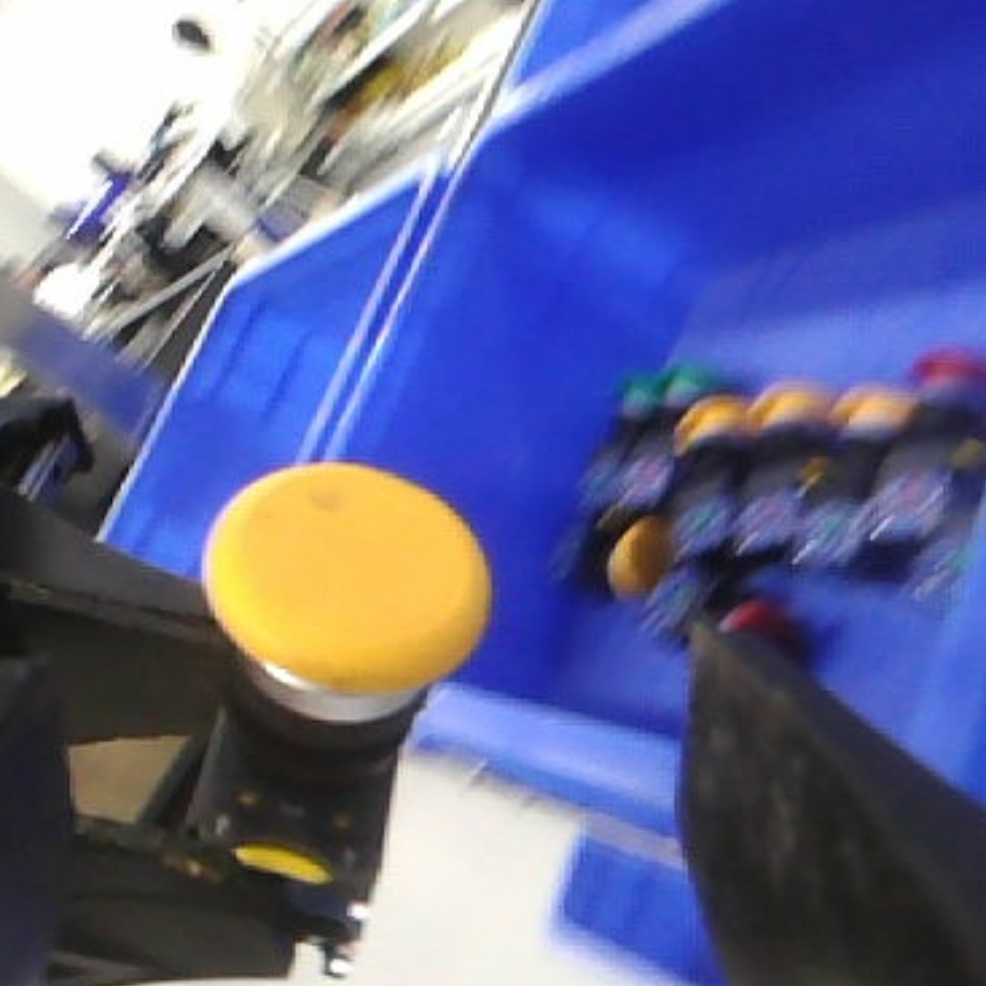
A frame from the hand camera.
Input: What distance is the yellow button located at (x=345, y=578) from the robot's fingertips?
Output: Around 4.3cm, I'd say.
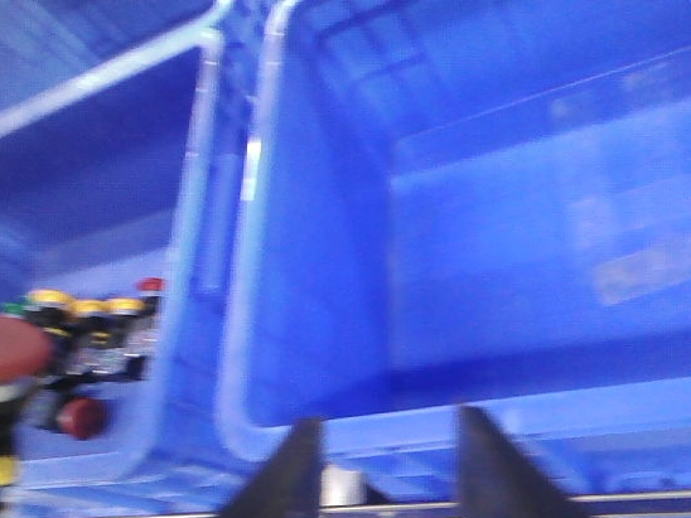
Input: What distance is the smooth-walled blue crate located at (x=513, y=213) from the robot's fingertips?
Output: Around 36.3cm, I'd say.
